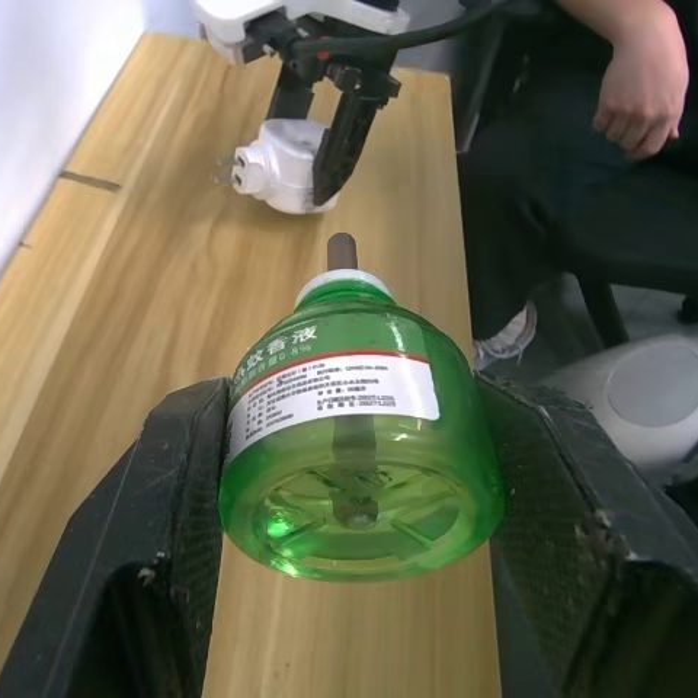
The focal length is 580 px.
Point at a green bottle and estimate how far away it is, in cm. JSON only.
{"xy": [361, 479], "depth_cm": 7.7}
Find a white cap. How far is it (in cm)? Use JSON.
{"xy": [342, 275], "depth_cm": 11.0}
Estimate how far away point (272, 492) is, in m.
0.079
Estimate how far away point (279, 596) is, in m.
0.248
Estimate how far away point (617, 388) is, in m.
0.358
